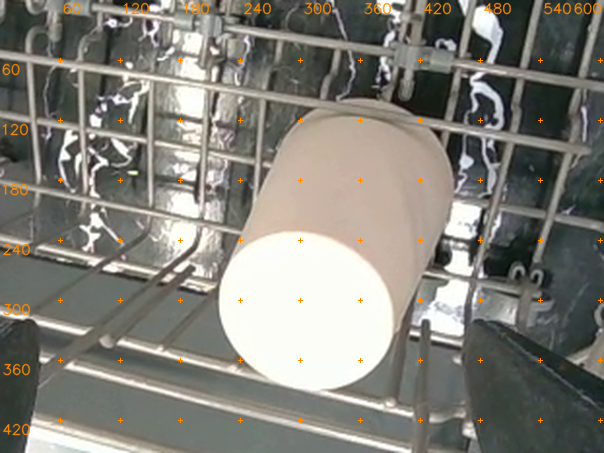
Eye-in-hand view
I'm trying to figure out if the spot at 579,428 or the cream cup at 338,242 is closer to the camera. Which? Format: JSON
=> {"answer": "spot at 579,428"}
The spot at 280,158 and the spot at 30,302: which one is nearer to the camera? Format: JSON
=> {"answer": "spot at 280,158"}
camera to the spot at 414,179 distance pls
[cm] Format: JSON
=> {"answer_cm": 31.0}
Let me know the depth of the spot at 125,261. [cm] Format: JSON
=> {"answer_cm": 45.9}
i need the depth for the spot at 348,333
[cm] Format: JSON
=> {"answer_cm": 25.2}
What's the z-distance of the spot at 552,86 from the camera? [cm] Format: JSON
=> {"answer_cm": 38.8}
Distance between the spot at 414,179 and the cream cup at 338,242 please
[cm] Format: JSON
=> {"answer_cm": 7.7}
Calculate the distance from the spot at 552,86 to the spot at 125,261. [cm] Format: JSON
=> {"answer_cm": 26.0}
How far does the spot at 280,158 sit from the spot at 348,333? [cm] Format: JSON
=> {"answer_cm": 9.9}
